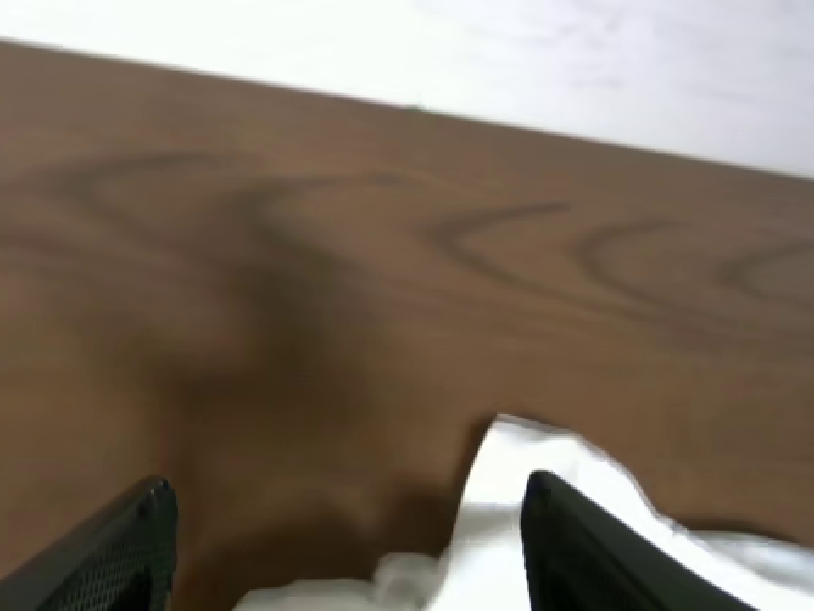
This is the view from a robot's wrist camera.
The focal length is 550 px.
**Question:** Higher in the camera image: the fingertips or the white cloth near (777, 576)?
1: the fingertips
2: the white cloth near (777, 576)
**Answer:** 1

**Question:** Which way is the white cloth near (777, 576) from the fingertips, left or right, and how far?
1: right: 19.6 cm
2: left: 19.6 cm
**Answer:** 1

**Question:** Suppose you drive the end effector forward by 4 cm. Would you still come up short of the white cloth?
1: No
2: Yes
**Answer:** 2

